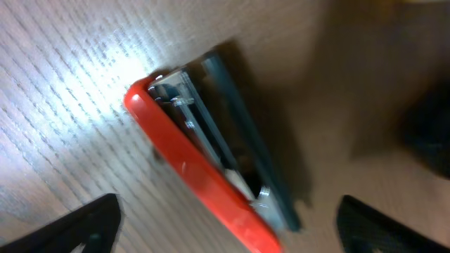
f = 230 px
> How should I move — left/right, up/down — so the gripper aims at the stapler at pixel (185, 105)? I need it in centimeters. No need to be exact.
Left 1 cm / up 4 cm.
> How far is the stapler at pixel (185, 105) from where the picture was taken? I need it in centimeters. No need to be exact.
9 cm.
